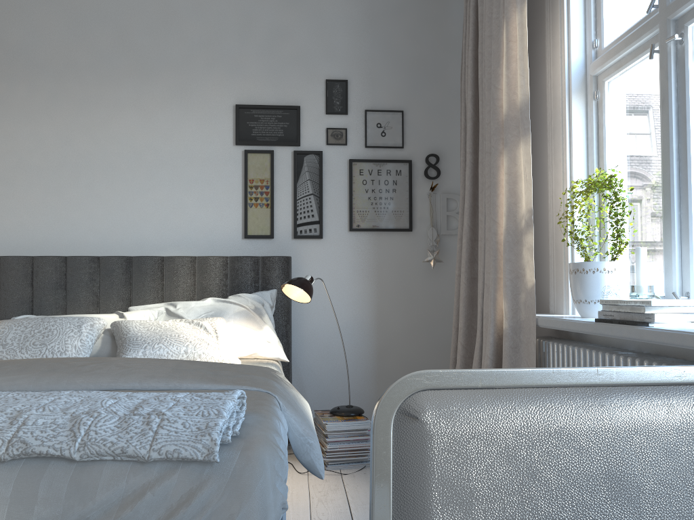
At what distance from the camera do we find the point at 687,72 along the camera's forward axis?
1.94 metres

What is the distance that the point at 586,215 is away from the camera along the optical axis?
7.65 feet

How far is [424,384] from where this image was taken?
45cm

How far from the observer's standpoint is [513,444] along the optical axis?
44cm

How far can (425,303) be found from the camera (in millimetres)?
3481

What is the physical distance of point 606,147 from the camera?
8.04 feet

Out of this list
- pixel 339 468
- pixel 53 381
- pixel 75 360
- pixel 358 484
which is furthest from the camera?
pixel 339 468

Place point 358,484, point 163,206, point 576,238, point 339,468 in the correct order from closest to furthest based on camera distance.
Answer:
point 576,238, point 358,484, point 339,468, point 163,206

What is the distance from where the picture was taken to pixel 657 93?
214cm

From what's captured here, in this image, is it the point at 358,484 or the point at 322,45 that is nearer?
the point at 358,484

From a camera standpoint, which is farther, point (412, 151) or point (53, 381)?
point (412, 151)

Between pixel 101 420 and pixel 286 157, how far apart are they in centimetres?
238

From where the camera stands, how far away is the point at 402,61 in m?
3.52

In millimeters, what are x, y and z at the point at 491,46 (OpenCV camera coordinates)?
(673, -1045, 2793)

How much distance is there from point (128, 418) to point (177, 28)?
2.75 metres

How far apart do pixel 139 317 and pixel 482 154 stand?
73.1 inches

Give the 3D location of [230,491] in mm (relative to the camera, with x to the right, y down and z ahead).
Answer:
(-237, 449, 1224)

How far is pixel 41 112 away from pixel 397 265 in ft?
7.09

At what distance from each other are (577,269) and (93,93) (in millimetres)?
2714

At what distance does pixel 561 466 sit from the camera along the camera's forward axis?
1.44 feet

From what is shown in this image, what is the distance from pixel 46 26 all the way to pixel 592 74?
2872mm

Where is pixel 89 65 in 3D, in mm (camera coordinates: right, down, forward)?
(-1439, -1149, 3354)

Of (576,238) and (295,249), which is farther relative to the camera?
(295,249)
